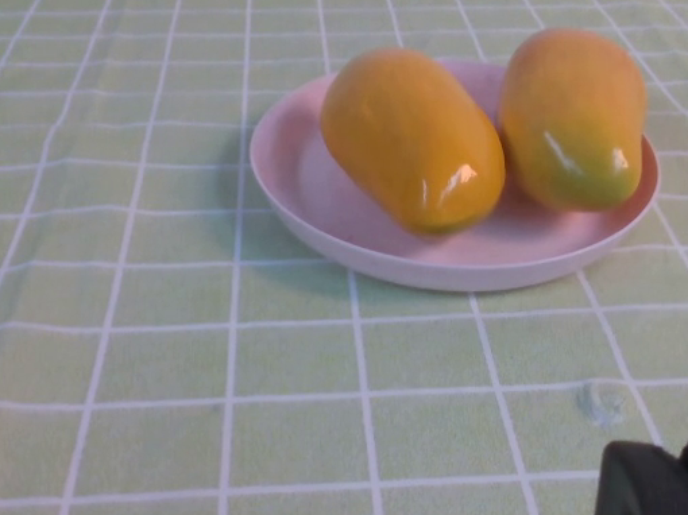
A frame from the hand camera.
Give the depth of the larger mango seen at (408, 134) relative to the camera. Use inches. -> Its depth is about 13 in.
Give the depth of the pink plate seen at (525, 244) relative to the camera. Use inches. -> Its depth is about 14 in.
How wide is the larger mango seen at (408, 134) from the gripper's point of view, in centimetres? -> roughly 6 cm
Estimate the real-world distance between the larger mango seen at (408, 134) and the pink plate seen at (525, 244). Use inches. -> Best guess: 3 in.
